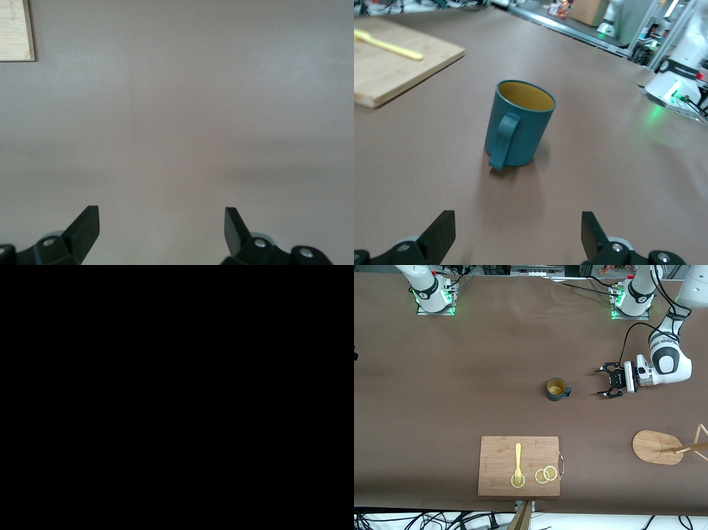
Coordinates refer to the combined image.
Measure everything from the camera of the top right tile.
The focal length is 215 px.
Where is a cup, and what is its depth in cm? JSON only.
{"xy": [519, 129], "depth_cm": 25.3}
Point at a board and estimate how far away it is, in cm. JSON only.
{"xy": [398, 60], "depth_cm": 40.2}
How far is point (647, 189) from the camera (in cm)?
35.1
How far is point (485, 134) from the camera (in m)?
0.334
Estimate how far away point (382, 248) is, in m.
0.175
